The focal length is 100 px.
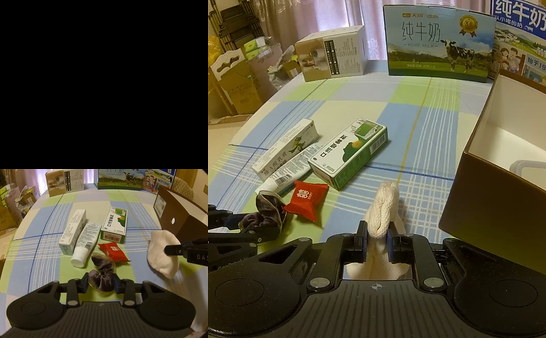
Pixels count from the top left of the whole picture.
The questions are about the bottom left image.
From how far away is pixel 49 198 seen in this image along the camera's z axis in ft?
1.227

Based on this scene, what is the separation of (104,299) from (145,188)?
26.34 inches

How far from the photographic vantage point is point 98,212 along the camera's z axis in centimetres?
30.5

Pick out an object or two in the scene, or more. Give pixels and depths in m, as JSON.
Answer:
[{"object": "slim white carton", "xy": [74, 229], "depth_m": 0.196}, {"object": "brown box", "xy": [173, 211], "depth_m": 0.204}, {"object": "dark purple velvet scrunchie", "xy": [104, 273], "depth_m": 0.145}, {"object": "white tube", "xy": [85, 244], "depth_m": 0.199}, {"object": "green-and-white carton", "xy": [115, 224], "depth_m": 0.224}, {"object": "red sachet", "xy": [114, 251], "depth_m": 0.183}]

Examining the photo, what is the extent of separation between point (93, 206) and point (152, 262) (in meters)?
0.271

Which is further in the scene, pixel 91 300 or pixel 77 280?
pixel 91 300

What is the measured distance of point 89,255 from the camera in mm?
206

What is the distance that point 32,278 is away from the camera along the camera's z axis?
164mm

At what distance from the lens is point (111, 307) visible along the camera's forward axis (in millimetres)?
56

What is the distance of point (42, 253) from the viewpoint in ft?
0.666

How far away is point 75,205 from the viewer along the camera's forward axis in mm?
328

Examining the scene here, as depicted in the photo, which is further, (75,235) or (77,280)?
(75,235)

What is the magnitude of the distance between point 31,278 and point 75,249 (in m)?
0.121

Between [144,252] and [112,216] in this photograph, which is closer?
[144,252]

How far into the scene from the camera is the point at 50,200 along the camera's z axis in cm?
36.1

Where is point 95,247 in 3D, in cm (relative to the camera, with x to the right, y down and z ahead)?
(-1.3, -0.9, 22.1)

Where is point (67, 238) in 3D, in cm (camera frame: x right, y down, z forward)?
(-6.7, -2.6, 18.2)

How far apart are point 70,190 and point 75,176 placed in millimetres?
76
